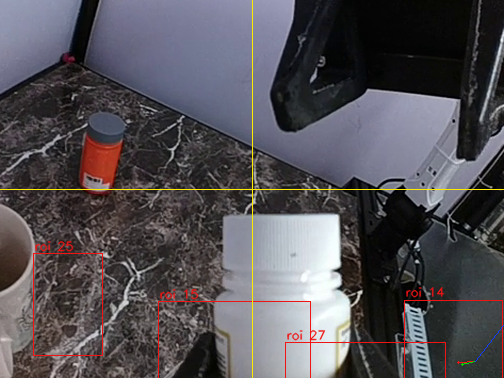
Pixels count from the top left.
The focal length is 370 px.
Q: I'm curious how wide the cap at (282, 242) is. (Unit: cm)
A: 1.2 centimetres.
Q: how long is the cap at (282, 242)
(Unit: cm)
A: 2.7 centimetres.
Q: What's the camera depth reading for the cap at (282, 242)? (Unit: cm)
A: 7.5 centimetres.
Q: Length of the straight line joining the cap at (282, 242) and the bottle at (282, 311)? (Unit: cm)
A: 1.5 centimetres.
